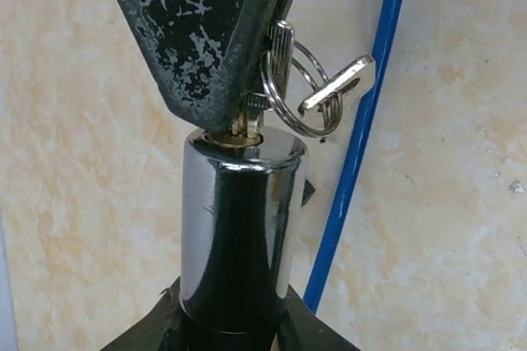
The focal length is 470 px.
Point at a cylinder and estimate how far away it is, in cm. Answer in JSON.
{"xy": [243, 181], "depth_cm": 9.1}
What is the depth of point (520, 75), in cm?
28.2
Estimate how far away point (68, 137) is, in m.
0.48
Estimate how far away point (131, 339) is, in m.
0.09
